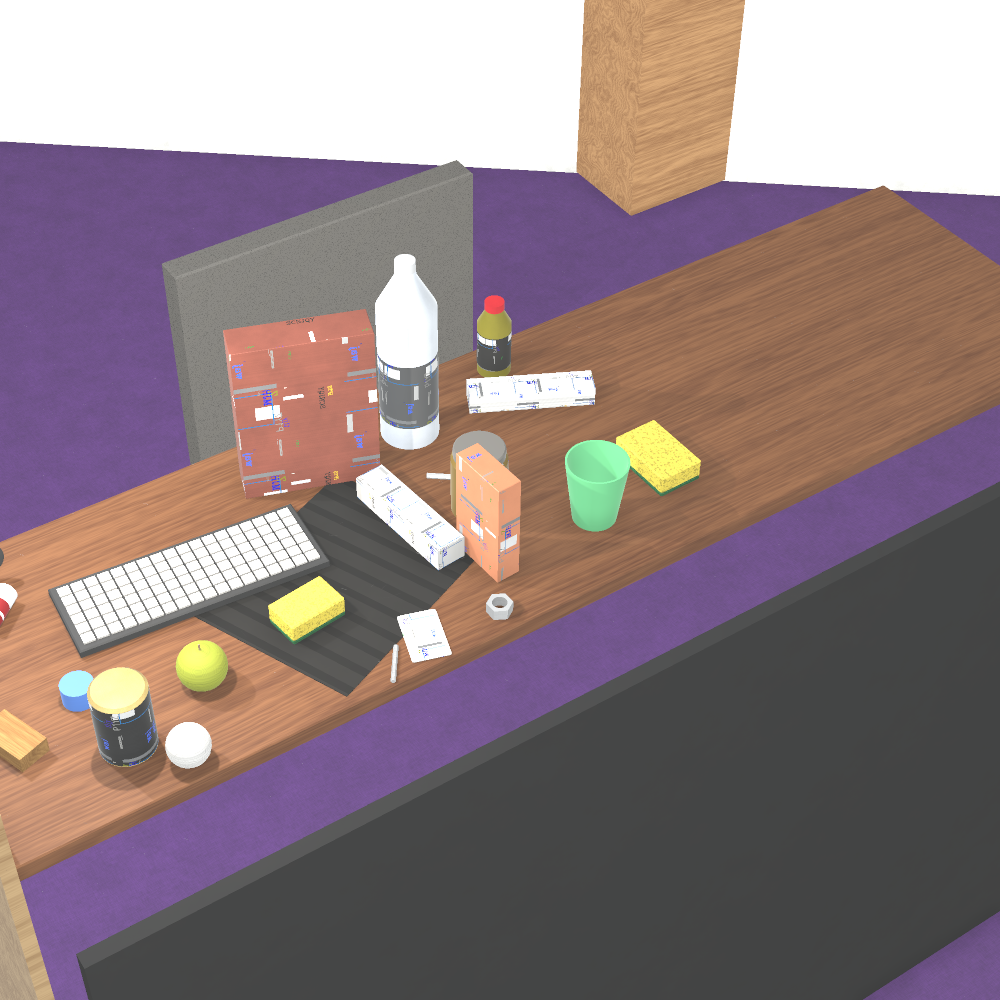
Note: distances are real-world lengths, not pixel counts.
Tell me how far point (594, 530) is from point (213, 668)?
585mm

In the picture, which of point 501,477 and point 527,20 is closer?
point 501,477

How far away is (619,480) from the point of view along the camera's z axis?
8.144 ft

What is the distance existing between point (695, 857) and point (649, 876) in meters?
0.079

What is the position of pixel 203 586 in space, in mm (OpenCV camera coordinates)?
(-401, 117, 2442)

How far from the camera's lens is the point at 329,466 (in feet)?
8.506

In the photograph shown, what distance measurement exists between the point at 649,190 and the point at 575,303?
1.510 ft

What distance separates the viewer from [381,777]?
11.165 feet

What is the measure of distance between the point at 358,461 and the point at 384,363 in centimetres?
14.6

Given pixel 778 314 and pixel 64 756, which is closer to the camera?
pixel 64 756

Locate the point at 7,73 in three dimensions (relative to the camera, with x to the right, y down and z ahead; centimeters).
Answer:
(-131.9, -114.2, 483.7)

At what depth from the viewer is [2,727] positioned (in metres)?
2.252

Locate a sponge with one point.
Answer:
[659,458]

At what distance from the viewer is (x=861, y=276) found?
3002 millimetres

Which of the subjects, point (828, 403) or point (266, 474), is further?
point (828, 403)

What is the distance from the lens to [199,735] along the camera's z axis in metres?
2.212

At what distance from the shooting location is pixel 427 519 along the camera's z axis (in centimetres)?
251.0

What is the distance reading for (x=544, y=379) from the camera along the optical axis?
2.745 m

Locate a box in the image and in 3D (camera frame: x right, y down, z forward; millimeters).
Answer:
(410, 517), at (-124, 24, 2513)
